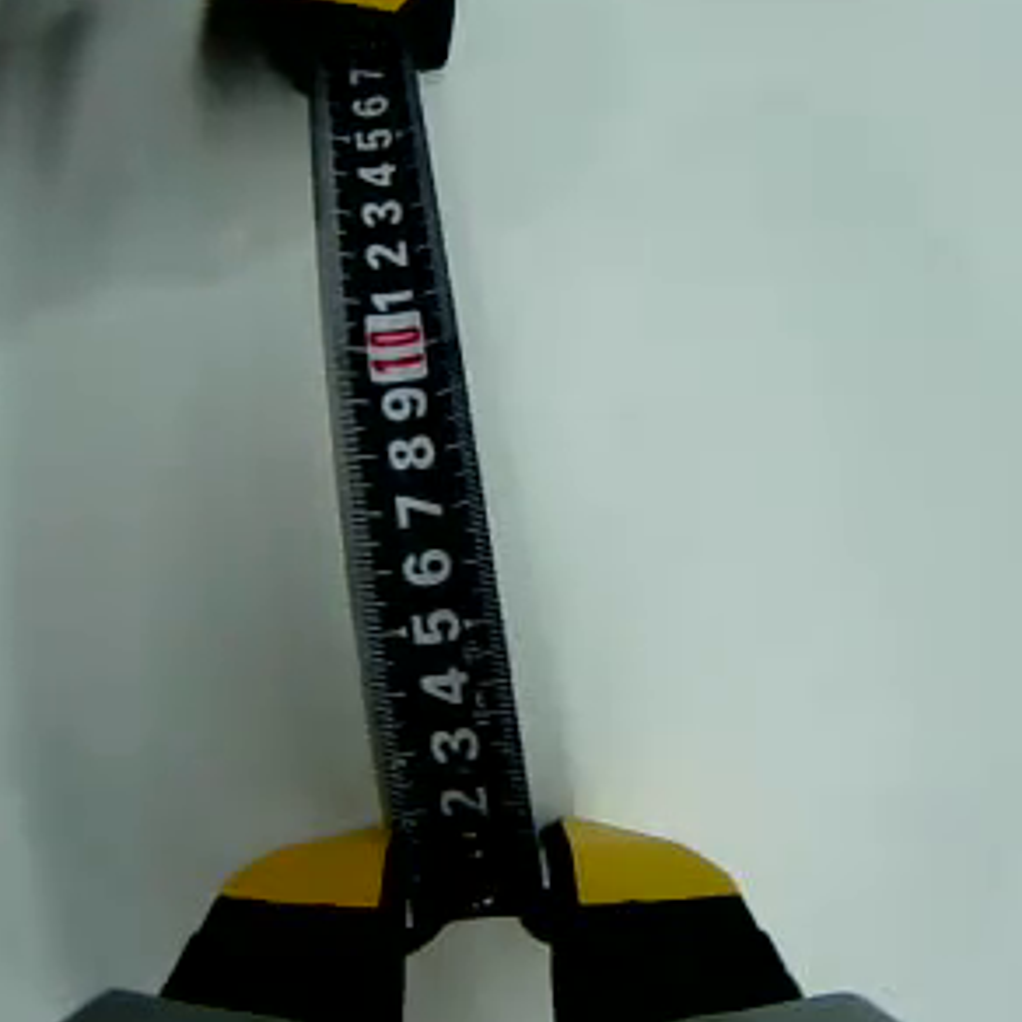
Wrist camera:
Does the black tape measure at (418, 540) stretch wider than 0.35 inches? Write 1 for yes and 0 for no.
1
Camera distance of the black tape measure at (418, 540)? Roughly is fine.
5 inches
